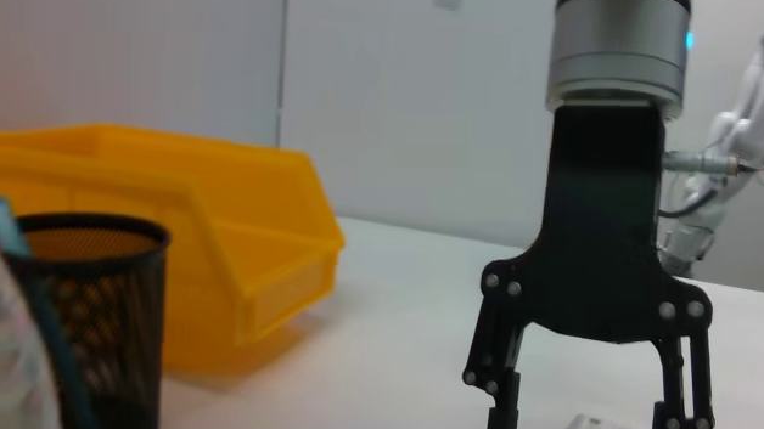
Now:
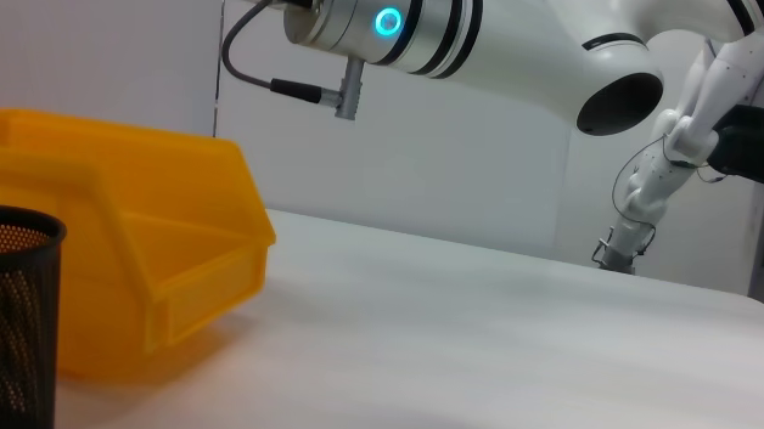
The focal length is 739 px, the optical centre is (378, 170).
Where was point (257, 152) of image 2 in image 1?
[319, 161]
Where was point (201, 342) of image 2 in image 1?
[278, 338]
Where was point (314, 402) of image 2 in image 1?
[385, 393]
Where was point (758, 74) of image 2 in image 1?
out of view
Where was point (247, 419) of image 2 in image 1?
[326, 407]
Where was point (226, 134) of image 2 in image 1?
[290, 144]
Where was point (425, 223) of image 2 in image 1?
[481, 228]
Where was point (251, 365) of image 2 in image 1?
[325, 359]
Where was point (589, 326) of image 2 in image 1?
hidden
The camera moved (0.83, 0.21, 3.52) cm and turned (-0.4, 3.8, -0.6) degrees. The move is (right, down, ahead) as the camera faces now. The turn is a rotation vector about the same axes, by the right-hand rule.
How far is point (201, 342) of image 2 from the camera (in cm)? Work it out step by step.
In image 1: (278, 338)
Lens distortion: small
With the camera's turn undone = (278, 338) rotated by (0.4, -3.8, 0.6) degrees = (226, 333)
Shift in x = 226 − 201 = 25 px
Pixels from centre = 226 − 378 = -152 px
Depth = (focal length × move right − pixels from centre × move ahead) / shift = (739 × 0.83 − (-152) × 3.52) / 25 = (613.37 − (-535.04)) / 25 = 1148.41 / 25 = 45.9 cm
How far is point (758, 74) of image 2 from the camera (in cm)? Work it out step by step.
In image 1: out of view, so can't triangulate
Estimated depth ≈ 173.6 cm
